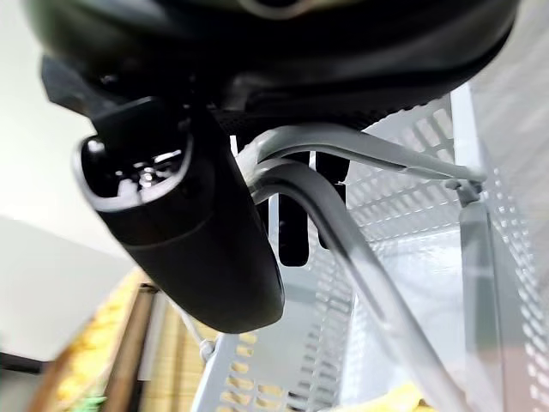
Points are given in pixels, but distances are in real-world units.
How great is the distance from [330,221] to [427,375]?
0.204 feet

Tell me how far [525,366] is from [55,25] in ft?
0.972

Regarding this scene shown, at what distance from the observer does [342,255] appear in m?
0.083

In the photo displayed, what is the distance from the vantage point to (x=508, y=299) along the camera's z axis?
0.154 m

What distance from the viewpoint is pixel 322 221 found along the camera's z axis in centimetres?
8.3

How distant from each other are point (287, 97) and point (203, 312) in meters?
0.065

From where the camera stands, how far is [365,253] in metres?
0.082

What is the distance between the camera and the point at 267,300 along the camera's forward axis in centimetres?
8.4

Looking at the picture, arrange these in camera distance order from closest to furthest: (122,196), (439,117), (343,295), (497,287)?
(122,196), (497,287), (439,117), (343,295)

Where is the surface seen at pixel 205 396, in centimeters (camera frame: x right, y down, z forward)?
(-6.6, 17.7, 25.1)

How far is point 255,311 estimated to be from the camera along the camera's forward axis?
0.276ft

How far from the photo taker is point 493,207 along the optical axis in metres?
0.177

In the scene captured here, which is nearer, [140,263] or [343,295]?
[140,263]

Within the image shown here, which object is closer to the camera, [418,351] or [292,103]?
[292,103]

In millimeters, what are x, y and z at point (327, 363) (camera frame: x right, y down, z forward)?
(63, 177, 307)

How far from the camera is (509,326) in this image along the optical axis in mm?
150

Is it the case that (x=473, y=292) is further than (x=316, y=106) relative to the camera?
Yes

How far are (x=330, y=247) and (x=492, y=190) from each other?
0.543 feet

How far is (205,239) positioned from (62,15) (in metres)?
0.052

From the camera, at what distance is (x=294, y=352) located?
0.948 ft

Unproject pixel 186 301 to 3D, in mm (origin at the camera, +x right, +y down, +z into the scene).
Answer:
(-25, 25, 74)

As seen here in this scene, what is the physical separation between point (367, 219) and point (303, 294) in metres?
0.135

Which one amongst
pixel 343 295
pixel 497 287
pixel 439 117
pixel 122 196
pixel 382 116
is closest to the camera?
pixel 122 196
